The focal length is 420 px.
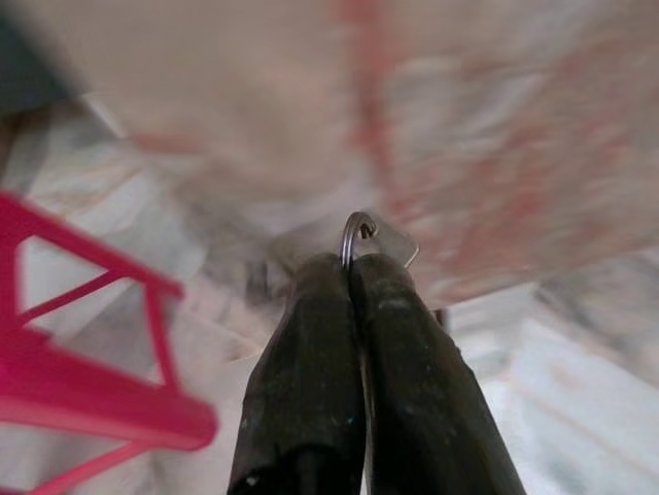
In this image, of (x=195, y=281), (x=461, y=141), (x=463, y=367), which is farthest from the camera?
(x=195, y=281)

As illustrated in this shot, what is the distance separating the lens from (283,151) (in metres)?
0.253

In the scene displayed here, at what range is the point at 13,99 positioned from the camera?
89.4cm

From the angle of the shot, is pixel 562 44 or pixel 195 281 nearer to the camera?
pixel 562 44

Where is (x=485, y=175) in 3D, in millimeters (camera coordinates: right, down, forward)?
(121, -51, 313)

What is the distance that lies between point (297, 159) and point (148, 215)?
86.6 centimetres

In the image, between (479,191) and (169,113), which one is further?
(479,191)

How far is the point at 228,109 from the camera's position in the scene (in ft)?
0.730

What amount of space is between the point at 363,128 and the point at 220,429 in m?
0.687

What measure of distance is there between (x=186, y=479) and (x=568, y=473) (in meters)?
0.633

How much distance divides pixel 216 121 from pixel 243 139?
20 mm

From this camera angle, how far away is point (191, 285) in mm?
901

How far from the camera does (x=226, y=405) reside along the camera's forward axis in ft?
2.529

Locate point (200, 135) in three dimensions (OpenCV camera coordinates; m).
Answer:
(-0.072, -0.060, 0.232)

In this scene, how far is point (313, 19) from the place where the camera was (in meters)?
0.192

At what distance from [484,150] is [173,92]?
0.206m

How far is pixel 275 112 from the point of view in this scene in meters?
0.230

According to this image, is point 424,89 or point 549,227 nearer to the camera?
point 424,89

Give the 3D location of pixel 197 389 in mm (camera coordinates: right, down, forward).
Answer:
(-251, 283, 793)

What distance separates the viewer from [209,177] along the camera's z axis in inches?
10.19

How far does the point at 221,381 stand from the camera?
79.2 cm

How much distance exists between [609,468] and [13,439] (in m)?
1.072

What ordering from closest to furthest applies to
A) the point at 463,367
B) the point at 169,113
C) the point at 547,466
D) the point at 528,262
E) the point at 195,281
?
the point at 463,367 → the point at 169,113 → the point at 528,262 → the point at 547,466 → the point at 195,281
